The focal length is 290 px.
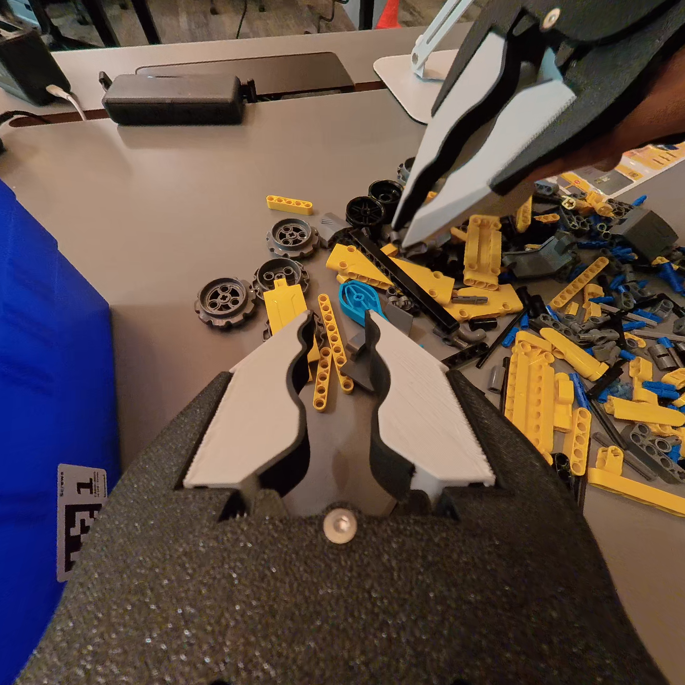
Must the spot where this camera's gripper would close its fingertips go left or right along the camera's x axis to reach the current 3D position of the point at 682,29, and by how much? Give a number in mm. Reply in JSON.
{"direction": "right", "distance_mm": 112}

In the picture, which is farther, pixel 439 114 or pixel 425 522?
pixel 439 114

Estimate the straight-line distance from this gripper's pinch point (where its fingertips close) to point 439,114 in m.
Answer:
0.13

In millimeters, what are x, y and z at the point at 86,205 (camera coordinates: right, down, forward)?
(-217, -116, 243)

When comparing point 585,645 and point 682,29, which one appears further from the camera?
point 682,29

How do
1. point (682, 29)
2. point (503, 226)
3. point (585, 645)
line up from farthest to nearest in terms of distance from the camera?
point (503, 226) > point (682, 29) > point (585, 645)

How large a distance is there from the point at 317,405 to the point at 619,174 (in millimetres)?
373

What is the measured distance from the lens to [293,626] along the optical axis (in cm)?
4.1

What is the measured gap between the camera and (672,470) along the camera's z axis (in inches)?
6.05

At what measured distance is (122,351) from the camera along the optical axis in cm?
18.4

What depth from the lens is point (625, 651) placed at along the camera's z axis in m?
0.04

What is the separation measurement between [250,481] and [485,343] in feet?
0.58

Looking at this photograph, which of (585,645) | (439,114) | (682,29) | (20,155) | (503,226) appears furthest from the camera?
(20,155)

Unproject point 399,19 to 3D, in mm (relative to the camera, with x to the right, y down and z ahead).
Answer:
(465, -2655, 2365)

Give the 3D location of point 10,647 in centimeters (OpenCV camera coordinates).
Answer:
(-8.7, 8.0, 7.5)

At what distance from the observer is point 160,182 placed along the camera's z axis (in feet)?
0.85

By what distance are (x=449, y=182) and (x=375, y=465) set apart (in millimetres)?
155

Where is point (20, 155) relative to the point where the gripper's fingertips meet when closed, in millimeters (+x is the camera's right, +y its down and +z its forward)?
(-303, -162, 118)

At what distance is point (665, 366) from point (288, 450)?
24.6 cm

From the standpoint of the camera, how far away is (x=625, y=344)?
0.19 meters

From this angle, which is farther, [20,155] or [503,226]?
[20,155]

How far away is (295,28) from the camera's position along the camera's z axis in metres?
2.23

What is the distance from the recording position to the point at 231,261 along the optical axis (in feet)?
0.72

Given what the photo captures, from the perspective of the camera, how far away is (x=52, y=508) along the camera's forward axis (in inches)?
4.04

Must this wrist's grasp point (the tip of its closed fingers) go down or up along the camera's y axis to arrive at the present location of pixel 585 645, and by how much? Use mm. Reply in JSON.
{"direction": "down", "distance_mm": 56}

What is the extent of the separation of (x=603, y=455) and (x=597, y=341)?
0.07 m

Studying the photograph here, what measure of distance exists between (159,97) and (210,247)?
19.3 centimetres
